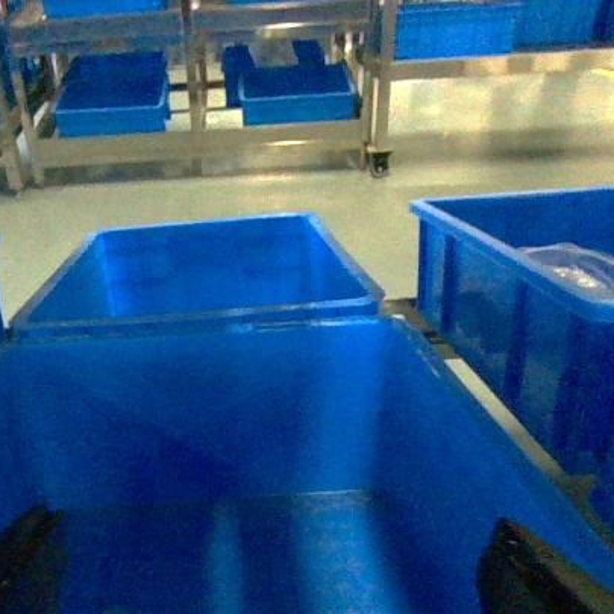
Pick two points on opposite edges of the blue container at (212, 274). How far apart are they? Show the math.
Physical size ≈ 31.8 cm
Edges: (40, 290), (354, 262)
Apparent size = √((354 − 40)² + (290 − 262)²) = 315 px
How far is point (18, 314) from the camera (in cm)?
54.0
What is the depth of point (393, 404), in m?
0.459
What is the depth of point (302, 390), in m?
0.491
